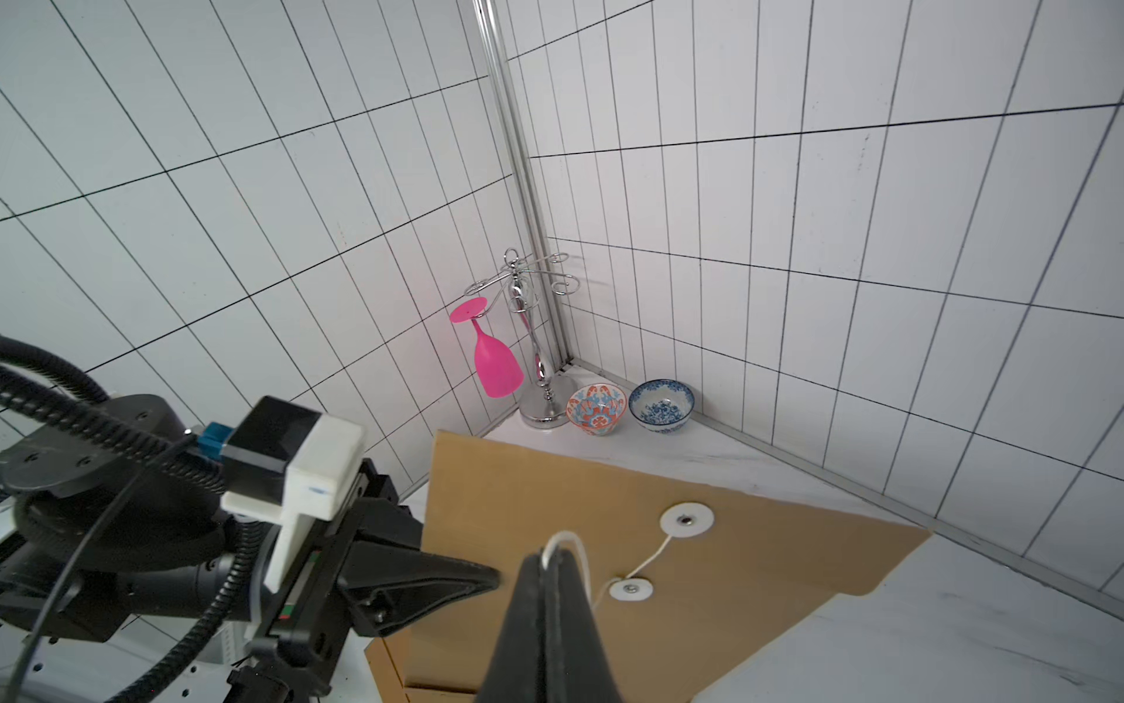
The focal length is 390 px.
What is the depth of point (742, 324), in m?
0.61
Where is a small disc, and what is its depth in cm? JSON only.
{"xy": [688, 518], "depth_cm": 18.3}
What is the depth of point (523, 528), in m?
0.20
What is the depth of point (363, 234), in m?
0.67
